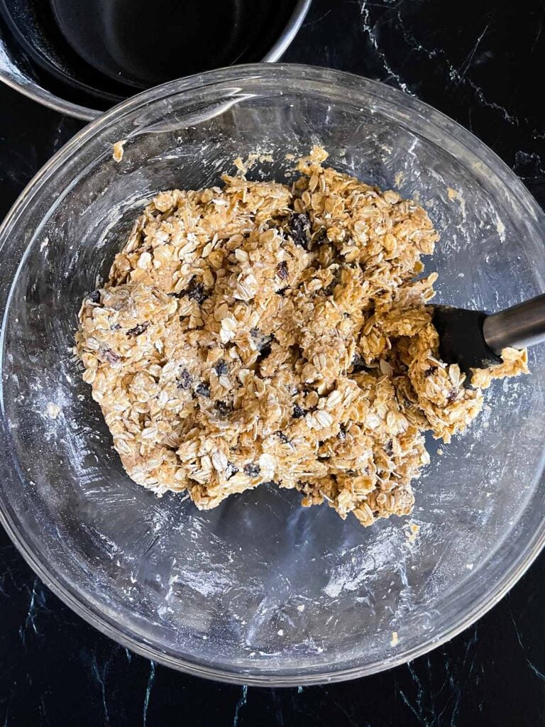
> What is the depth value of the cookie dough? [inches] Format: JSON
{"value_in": 18.0}
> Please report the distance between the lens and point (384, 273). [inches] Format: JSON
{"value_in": 17.8}
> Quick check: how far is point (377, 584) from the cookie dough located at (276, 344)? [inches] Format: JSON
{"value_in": 5.0}
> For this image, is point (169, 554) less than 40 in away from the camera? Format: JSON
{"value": true}
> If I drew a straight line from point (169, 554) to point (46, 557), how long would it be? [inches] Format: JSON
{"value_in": 2.2}
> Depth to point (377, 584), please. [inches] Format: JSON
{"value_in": 19.3}
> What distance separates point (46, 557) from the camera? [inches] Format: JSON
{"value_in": 18.8}
